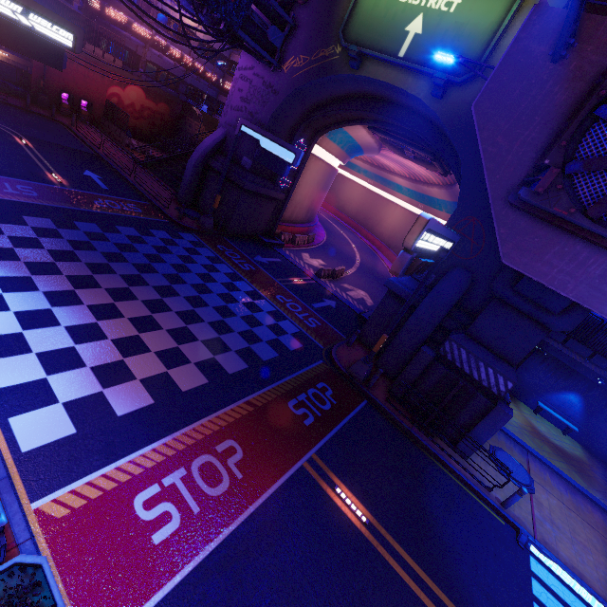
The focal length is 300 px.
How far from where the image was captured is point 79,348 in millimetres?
8656

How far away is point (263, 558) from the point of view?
21.2 ft

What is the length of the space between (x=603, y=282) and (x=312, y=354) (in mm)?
10143

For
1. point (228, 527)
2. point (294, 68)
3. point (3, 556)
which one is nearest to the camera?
point (3, 556)

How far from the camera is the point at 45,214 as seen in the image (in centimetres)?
1364

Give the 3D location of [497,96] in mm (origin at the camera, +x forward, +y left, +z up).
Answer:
(8992, -5747, 6140)

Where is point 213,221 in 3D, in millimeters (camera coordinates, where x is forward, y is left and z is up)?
(22953, 6778, 6205)

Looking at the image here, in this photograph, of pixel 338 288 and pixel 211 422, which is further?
pixel 338 288

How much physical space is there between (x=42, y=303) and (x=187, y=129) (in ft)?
116

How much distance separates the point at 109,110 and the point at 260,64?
20740 mm

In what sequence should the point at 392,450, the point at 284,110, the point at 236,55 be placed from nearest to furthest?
the point at 392,450 → the point at 284,110 → the point at 236,55

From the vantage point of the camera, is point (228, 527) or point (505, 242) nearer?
point (228, 527)

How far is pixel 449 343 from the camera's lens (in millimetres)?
12898

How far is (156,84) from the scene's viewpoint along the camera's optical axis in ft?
112

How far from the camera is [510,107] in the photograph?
8.85m

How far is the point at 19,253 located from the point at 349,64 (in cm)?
1749

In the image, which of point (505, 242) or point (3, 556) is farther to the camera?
point (505, 242)

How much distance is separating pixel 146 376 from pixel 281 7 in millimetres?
21749

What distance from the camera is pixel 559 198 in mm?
7723

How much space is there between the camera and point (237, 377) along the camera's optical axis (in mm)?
10633

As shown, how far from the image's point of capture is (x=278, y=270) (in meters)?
21.2

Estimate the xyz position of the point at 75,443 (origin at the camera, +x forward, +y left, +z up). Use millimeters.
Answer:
(6629, 4982, -3056)

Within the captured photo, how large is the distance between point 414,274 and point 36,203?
16928 mm
